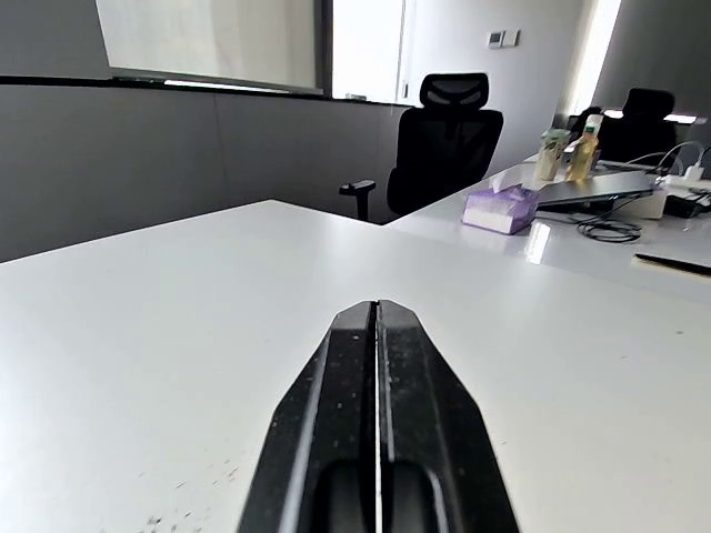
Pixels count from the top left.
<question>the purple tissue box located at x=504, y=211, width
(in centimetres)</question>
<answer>7.6</answer>
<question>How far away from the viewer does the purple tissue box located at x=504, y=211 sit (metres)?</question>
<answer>0.591</answer>
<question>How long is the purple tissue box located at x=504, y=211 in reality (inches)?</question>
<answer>4.9</answer>
